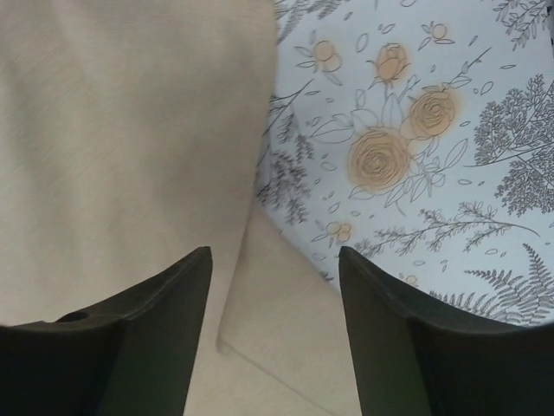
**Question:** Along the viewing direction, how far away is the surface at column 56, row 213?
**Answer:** 0.213m, roughly.

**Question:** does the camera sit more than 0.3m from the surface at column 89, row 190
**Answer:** no

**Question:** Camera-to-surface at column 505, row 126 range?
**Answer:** The surface at column 505, row 126 sits about 0.206m away.

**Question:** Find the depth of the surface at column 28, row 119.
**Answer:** Around 0.192m.

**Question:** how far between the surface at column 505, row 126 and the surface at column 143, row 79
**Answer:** Close to 0.216m.

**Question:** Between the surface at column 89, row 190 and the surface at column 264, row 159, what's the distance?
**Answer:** Somewhere around 0.110m.

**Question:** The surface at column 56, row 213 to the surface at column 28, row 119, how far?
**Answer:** 0.058m

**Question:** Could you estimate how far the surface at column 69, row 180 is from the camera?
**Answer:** Looks like 0.206m.

